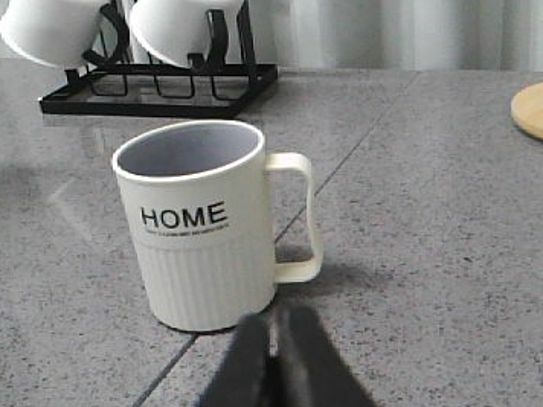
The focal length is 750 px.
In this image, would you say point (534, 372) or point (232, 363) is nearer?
point (232, 363)

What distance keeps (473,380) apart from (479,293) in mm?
71

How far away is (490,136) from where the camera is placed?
60.6 cm

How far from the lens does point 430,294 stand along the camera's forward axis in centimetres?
42.4

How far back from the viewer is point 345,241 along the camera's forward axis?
0.49m

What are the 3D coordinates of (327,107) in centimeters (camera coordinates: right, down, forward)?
(5.3, -9.1, 70.7)

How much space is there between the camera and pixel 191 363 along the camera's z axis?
1.295ft

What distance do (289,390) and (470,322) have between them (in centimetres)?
32.6

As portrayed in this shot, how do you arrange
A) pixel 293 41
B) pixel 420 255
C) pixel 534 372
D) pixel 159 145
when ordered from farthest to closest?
pixel 293 41
pixel 420 255
pixel 159 145
pixel 534 372

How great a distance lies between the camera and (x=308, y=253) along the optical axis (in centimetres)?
47.8

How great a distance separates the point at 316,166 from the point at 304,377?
19.86 inches

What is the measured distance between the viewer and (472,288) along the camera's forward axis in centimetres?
42.6

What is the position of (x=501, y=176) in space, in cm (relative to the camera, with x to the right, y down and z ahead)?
(16.6, -2.0, 54.5)

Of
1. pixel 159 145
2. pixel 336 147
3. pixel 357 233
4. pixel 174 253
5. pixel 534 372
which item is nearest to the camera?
pixel 534 372

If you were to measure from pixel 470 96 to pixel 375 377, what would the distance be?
392mm

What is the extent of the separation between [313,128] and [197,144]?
0.24 meters

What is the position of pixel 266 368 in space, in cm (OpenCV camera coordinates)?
(-0.1, 2.1, 9.5)

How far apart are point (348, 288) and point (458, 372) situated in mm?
91

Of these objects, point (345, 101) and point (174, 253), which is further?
point (345, 101)

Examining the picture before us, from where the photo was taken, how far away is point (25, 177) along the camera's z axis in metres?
0.64

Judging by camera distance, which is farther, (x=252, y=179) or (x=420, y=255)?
(x=420, y=255)

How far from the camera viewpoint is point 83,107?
2.498 feet

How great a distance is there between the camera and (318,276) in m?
0.46
